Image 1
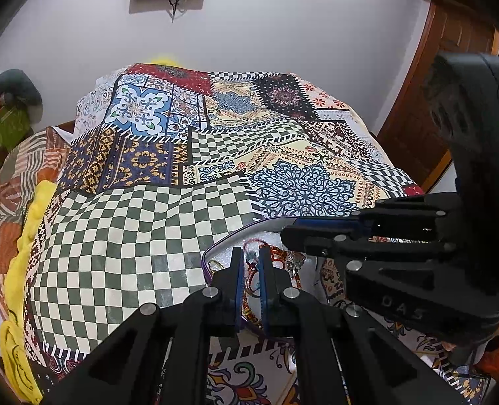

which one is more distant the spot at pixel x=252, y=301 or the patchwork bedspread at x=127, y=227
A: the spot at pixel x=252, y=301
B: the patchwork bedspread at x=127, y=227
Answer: B
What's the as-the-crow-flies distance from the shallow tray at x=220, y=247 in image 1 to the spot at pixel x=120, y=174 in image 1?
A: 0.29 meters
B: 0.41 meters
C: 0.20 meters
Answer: C
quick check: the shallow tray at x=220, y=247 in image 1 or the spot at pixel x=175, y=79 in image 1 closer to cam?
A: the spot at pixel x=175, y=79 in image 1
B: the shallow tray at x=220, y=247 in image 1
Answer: B
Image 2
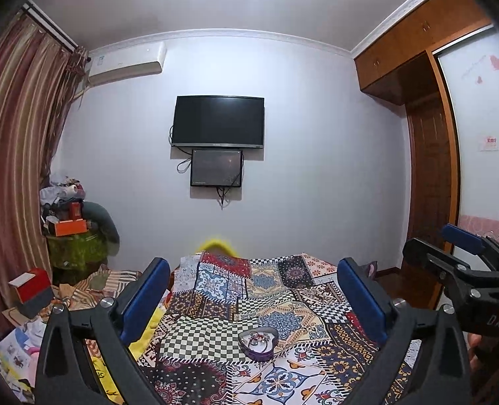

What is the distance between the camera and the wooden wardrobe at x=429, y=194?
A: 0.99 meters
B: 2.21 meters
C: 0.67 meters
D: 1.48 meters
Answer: D
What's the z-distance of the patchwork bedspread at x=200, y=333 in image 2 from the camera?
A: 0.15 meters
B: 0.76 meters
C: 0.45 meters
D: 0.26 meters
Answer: C
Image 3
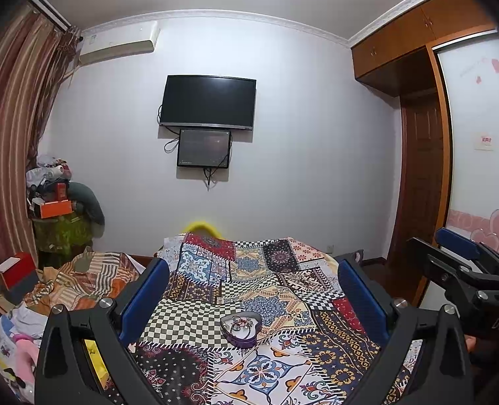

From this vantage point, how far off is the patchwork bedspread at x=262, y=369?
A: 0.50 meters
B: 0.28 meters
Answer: B
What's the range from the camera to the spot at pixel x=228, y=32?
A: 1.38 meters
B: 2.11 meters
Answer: A
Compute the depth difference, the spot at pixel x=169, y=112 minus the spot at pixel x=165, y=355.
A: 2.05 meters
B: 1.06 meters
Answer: B
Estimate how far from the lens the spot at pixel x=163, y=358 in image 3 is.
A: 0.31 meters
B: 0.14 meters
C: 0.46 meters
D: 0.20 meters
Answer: A
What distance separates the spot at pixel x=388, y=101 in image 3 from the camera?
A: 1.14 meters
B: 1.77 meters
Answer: B
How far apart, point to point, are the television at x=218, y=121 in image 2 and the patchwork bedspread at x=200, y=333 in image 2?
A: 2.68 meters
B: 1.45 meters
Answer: B
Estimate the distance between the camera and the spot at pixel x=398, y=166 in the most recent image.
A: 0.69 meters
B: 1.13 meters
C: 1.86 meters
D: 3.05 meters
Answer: C
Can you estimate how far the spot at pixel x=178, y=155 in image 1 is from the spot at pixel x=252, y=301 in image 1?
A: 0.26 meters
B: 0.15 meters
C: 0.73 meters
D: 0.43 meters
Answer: A
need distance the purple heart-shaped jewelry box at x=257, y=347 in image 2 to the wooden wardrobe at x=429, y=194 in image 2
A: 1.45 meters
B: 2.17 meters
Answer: B
